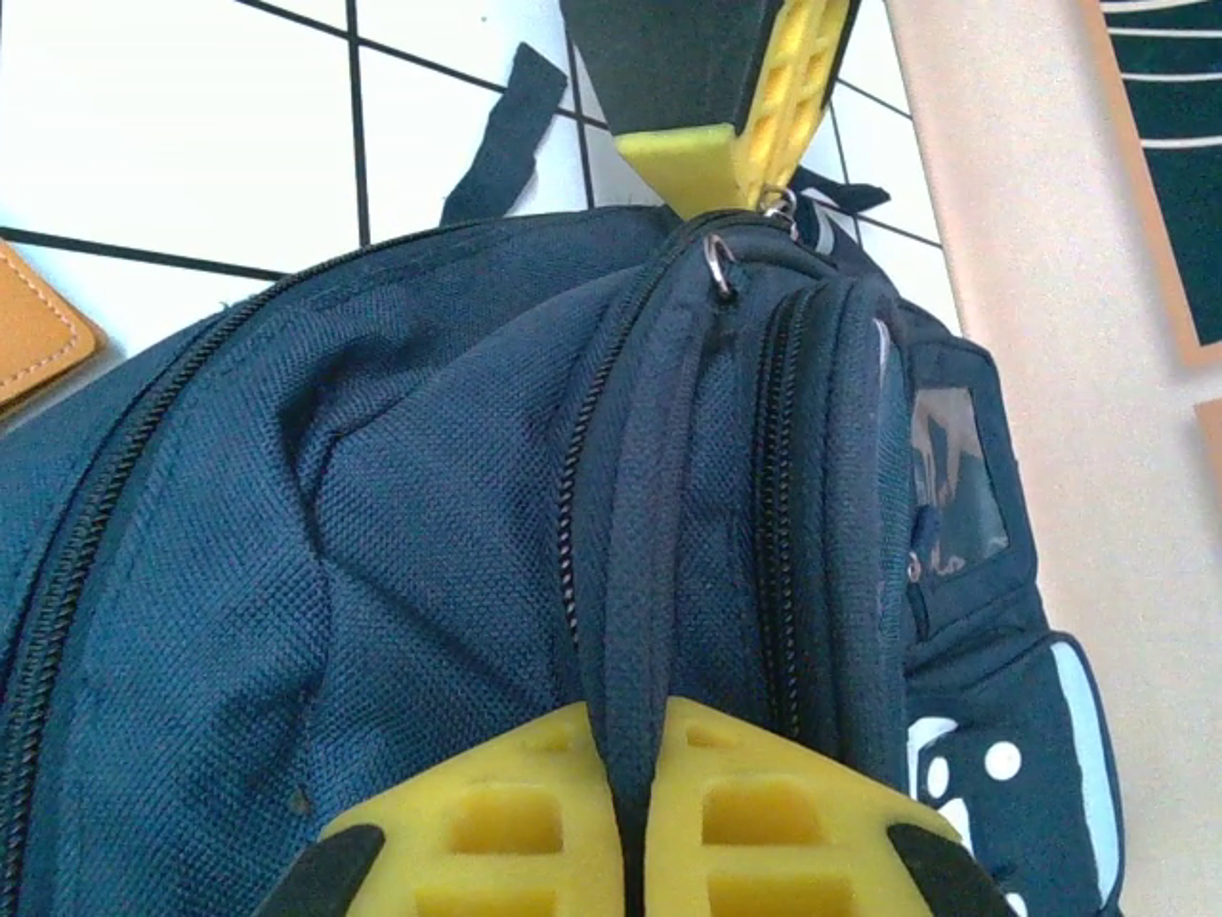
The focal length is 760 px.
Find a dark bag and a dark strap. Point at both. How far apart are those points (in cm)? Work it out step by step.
Dark bag: pixel (485, 476), depth ~ 11.4 cm
Dark strap: pixel (520, 119), depth ~ 31.0 cm
Gap in the image plane ~ 14.6 cm
Depth gap = 31.0 - 11.4 = 19.6 cm
Straight-line distance = sqrt(gap in the image plane**2 + depth gap**2) = sqrt(14.6**2 + 19.6**2) = 24.4 cm
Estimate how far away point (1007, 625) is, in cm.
33.4
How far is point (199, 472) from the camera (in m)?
0.11
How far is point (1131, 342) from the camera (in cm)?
45.7
